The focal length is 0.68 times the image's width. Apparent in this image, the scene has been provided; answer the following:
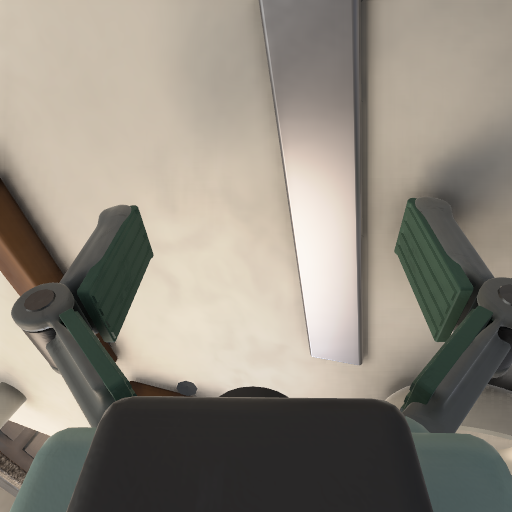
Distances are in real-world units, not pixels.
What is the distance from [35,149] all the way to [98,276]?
5.06 inches

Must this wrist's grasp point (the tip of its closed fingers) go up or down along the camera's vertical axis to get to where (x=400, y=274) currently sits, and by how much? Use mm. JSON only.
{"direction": "down", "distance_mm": 19}

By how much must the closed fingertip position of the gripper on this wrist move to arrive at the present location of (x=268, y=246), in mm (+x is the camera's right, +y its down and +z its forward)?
(1, 6, 38)

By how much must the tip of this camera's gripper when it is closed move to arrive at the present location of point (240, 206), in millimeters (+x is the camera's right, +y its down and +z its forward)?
(-13, -12, 29)

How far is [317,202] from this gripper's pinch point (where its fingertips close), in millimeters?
23

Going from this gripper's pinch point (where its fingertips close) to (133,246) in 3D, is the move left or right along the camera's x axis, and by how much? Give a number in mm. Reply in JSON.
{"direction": "left", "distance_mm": 49}

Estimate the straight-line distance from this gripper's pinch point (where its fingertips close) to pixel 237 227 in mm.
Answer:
41

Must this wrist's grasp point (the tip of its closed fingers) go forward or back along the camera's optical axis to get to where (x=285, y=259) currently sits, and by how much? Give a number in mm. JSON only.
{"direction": "forward", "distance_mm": 40}

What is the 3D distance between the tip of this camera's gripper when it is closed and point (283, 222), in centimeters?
2.7

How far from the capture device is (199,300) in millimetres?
222

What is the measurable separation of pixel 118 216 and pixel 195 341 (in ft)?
0.494

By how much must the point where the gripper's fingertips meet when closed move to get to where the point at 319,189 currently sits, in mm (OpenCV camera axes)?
(19, -15, 4)

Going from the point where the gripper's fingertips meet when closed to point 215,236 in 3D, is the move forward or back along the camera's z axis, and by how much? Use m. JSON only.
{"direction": "forward", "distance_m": 0.047}

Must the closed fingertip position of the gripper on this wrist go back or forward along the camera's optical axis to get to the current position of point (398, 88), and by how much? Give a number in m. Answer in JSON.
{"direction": "back", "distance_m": 0.022}

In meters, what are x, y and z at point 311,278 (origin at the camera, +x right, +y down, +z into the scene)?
(0.027, 0.011, 0.170)

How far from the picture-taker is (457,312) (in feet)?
0.320

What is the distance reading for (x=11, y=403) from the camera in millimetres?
496

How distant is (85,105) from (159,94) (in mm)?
41

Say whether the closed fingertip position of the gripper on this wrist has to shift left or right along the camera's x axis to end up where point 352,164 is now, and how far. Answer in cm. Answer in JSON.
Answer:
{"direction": "right", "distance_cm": 3.0}

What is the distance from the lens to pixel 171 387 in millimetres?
317
